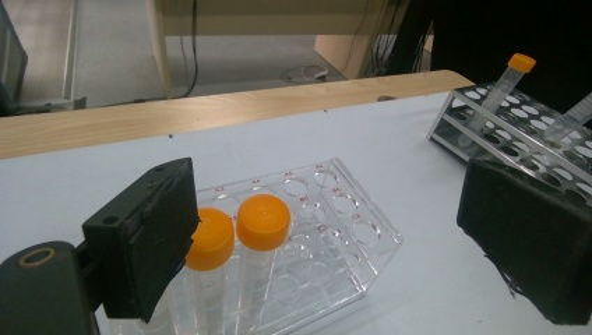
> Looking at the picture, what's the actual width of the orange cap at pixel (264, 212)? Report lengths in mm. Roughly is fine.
20 mm
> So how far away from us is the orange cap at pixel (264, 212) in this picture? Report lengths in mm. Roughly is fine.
118 mm
